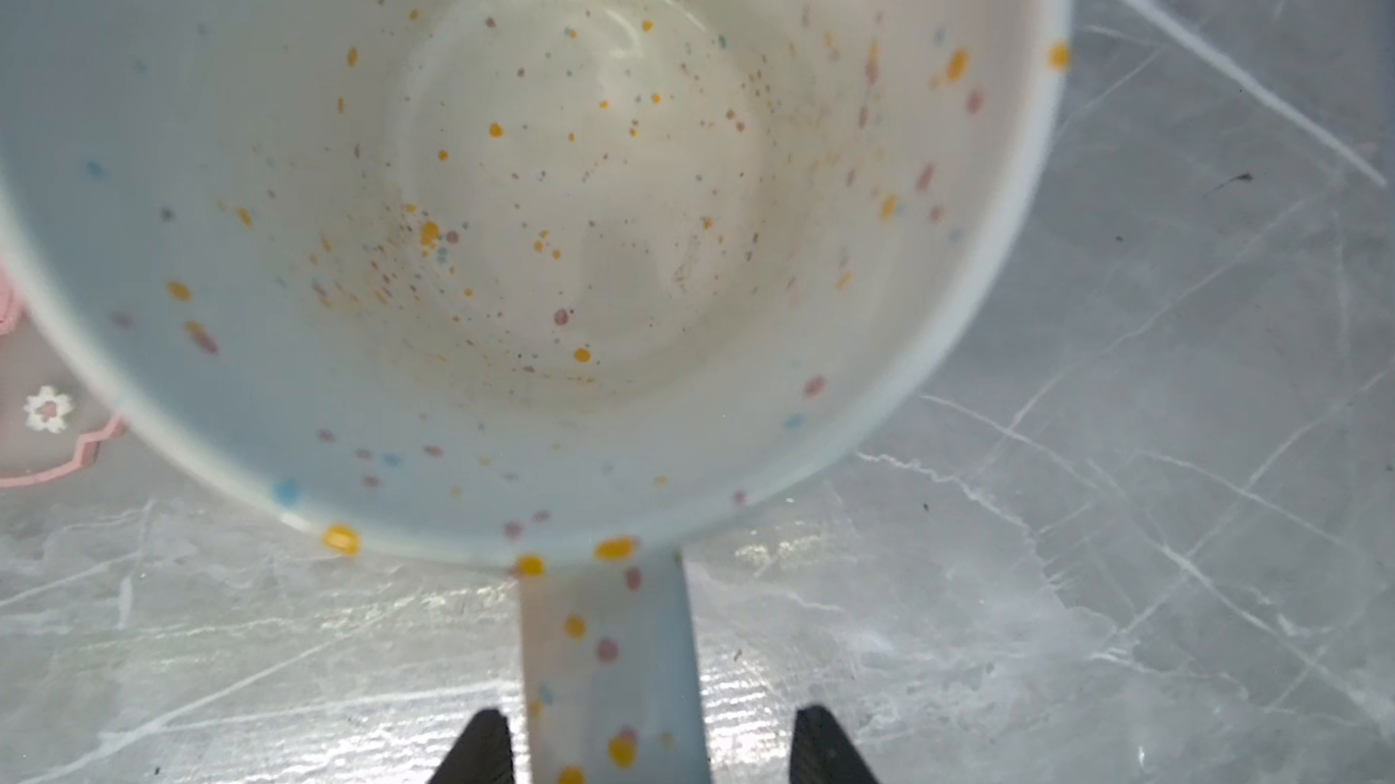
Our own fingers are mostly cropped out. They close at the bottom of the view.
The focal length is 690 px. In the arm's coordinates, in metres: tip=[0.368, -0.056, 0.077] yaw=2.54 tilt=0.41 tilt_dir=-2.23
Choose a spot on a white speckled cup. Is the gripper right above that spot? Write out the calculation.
White speckled cup: pixel (493, 106)
Going straight down, the gripper lands at: (634, 568)
Offset right in the image ≈ -0.028 m
Offset up in the image ≈ 0.094 m
Image right, in the arm's axes = (cos(yaw), sin(yaw)) = (cos(2.54), sin(2.54)) = (-0.824, 0.566)
Image up, in the arm's axes = (-sin(yaw), cos(yaw)) = (-0.566, -0.824)
Move = offset right × image right + offset up × image up = -0.028 × (-0.824, 0.566) + 0.094 × (-0.566, -0.824) = (-0.030, -0.093) m
New position = tip + move = (0.368, -0.056) + (-0.030, -0.093) = (0.338, -0.149) m
Length of the move = √((-0.030)² + (-0.093)²) = 0.098 m
Lined up (within 0.02 m)? 0.098 ≥ 0.02, so no
